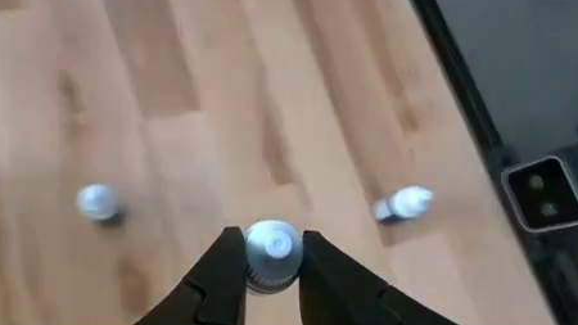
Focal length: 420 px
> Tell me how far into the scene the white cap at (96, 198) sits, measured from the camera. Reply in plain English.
From the viewpoint of this photo, the white cap at (96, 198) is 210mm away.
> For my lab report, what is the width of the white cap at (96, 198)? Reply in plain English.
The white cap at (96, 198) has a width of 21mm.
